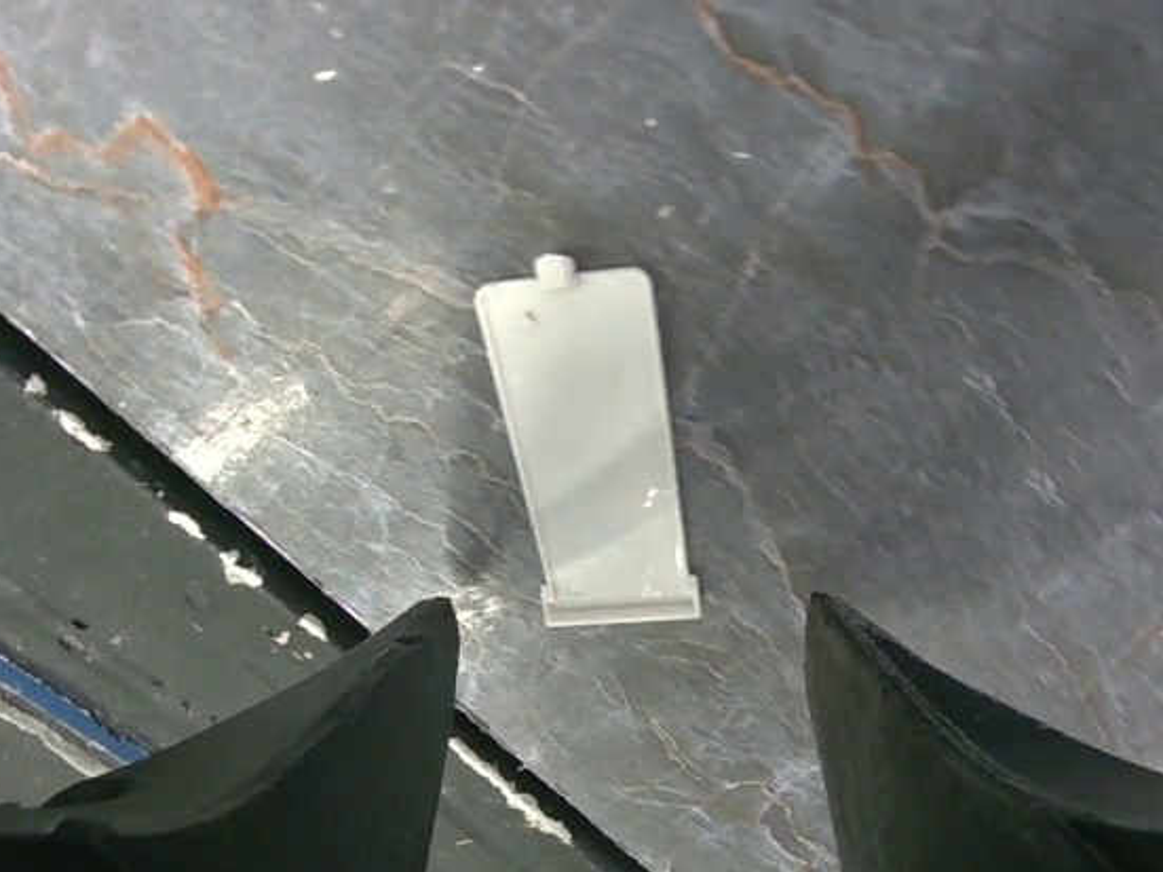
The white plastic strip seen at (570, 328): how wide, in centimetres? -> Approx. 2.4 centimetres
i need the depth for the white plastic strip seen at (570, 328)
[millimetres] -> Approx. 126 millimetres
